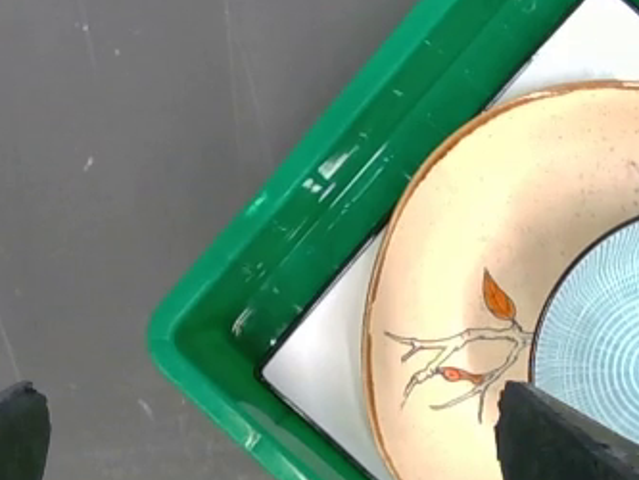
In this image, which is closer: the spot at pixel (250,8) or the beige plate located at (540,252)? the beige plate located at (540,252)
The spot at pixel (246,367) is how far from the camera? 317 millimeters
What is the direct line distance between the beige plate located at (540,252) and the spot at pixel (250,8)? 173 millimeters
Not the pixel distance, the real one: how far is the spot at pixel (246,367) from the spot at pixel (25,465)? 189 millimeters
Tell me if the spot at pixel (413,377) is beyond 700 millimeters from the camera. no
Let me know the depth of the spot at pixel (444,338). 308 millimeters
